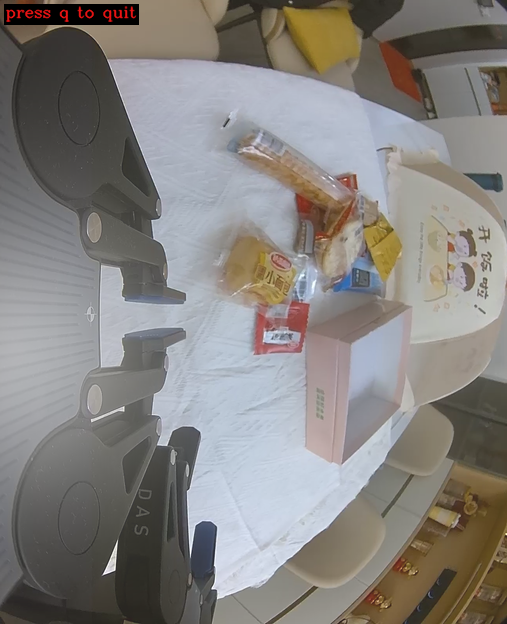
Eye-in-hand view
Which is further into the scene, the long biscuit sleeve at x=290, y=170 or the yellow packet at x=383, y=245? Farther: the yellow packet
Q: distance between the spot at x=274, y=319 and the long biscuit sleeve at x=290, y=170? Roughly 16.2 cm.
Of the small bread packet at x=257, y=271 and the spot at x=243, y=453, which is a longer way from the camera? I'd go with the spot at x=243, y=453.
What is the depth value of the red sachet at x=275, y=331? Looks like 32.9 cm.
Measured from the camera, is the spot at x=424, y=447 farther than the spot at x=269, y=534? Yep.
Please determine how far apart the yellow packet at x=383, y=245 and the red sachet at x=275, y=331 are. Around 21.8 cm, point to point.
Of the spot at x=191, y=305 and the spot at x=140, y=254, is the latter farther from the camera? Nope.
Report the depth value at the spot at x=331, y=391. It's roughly 35.2 cm from the lens.
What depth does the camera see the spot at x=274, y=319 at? It's 32.5 cm away.
